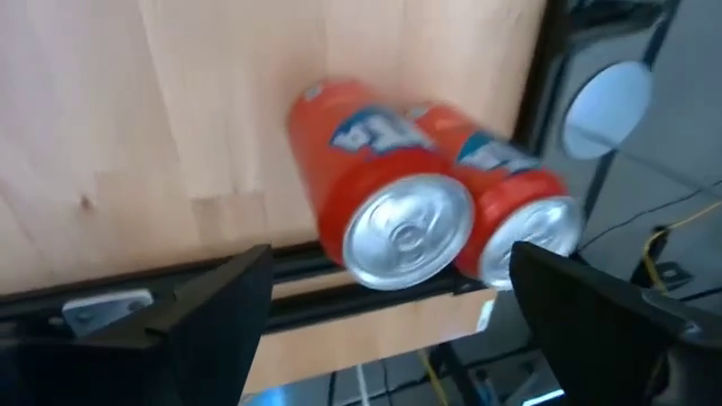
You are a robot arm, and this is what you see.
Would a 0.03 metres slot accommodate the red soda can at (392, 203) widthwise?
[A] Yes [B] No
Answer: [B] No
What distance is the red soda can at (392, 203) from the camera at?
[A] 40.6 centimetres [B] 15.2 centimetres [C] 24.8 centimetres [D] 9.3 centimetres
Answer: [B] 15.2 centimetres
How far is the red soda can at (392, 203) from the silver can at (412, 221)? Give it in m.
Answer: 0.016 metres.
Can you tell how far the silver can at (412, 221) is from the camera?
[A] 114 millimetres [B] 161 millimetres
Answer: [B] 161 millimetres
